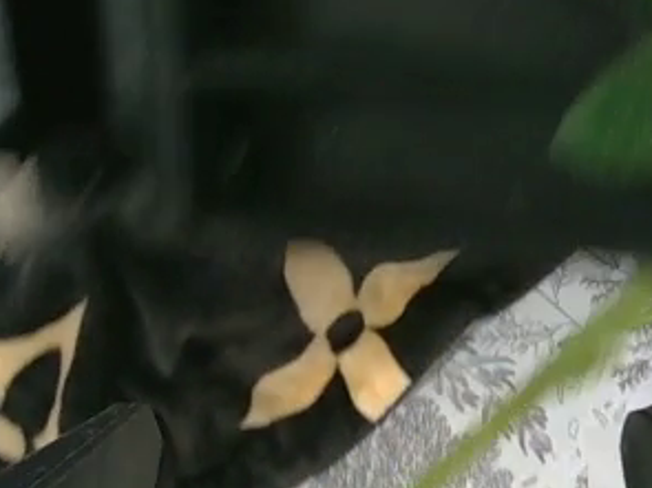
Of the point at (x=144, y=43) and the hanging stem @ (x=485, y=431), the more distant from the viewpoint is the hanging stem @ (x=485, y=431).
The 3D distance between the point at (x=65, y=20) and the hanging stem @ (x=485, y=431) comes to 0.375 m.
When the point at (x=65, y=20) and the point at (x=398, y=385) are compared by camera distance, the farther is the point at (x=398, y=385).
